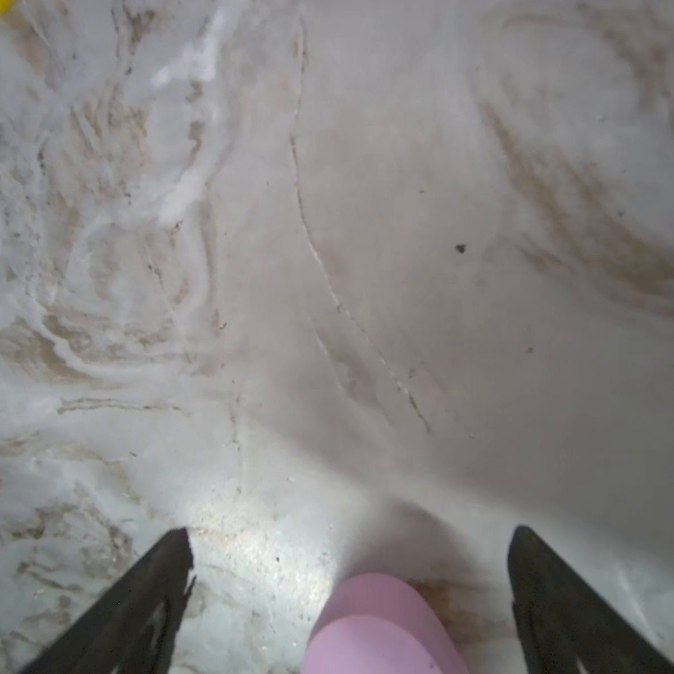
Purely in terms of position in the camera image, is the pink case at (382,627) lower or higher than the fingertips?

Lower

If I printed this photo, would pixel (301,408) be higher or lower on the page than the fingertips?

Higher

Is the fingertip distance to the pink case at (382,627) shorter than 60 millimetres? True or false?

True

